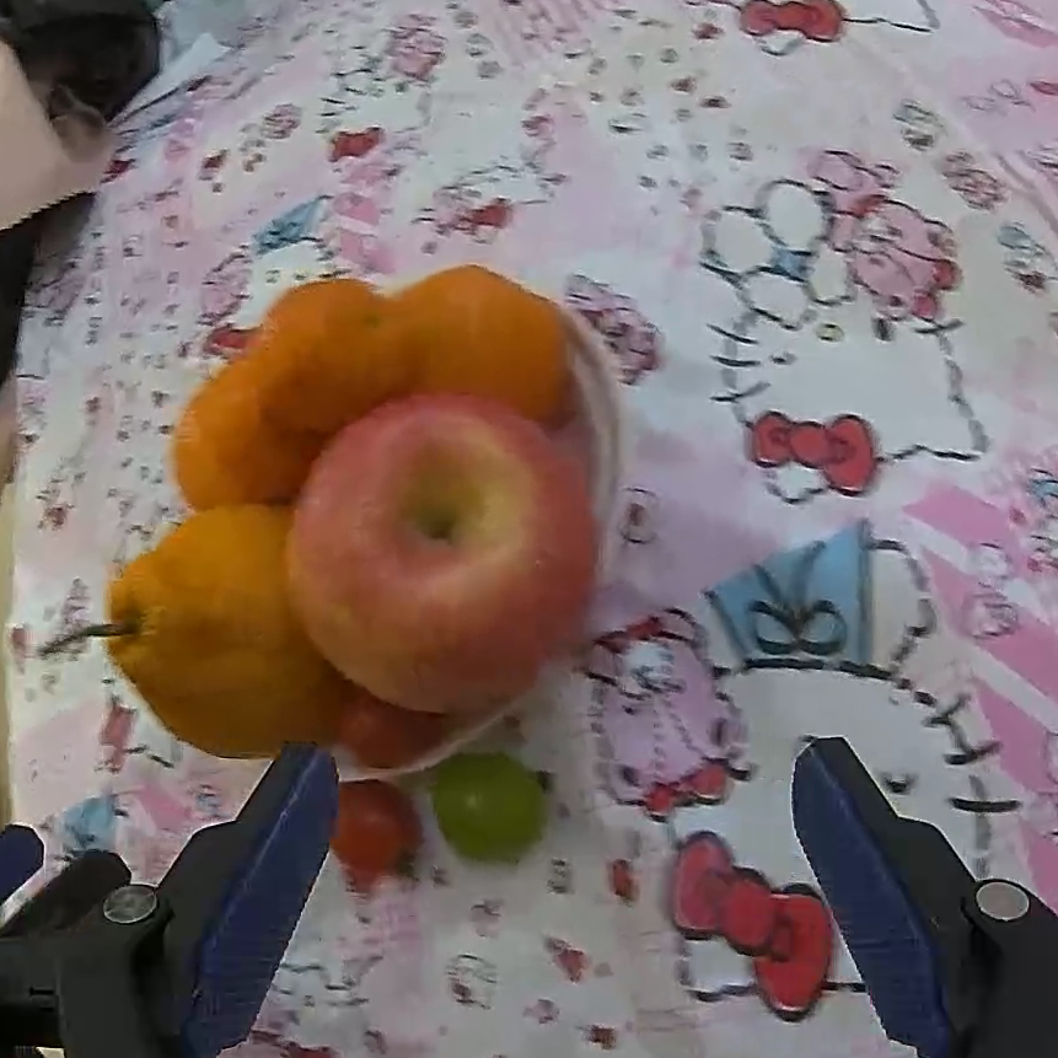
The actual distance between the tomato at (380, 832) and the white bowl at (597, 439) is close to fourteen centimetres.
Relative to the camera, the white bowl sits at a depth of twenty-four centimetres.
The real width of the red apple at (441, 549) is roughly eight centimetres.
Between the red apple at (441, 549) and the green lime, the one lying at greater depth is the green lime.
